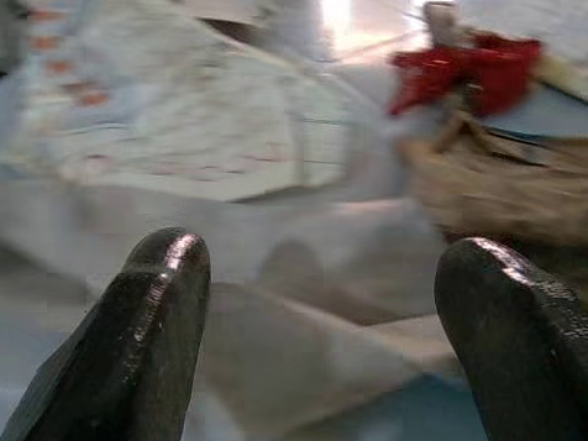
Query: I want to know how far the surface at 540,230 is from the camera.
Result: 6 inches or so.
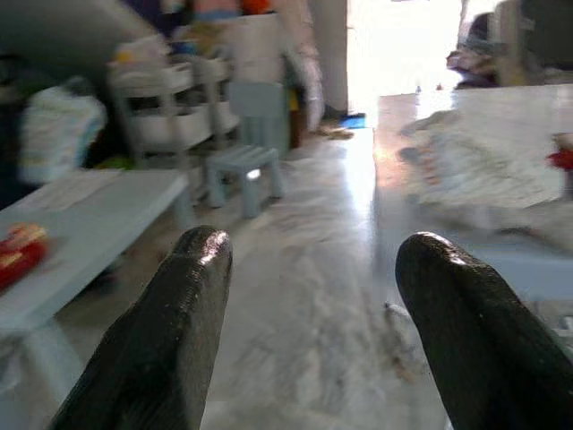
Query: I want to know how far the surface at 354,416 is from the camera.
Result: 36 inches or so.
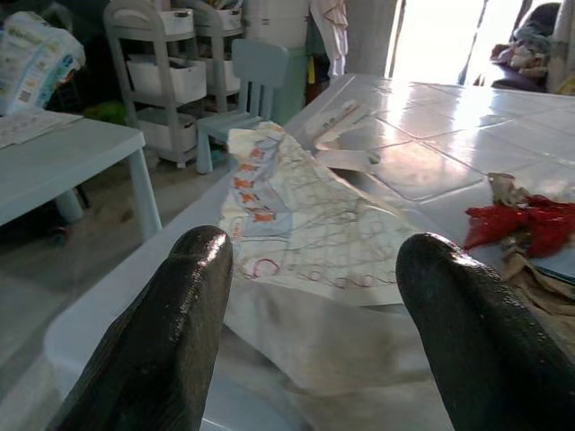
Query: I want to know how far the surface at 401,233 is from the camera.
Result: 8 inches or so.
